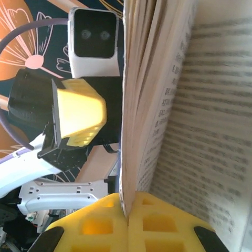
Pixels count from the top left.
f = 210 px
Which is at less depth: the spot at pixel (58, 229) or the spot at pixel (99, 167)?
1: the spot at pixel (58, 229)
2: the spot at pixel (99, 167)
1

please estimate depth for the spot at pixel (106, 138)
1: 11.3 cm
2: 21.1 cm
2

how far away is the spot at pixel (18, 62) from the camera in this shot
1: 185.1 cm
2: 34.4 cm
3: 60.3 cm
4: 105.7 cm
3

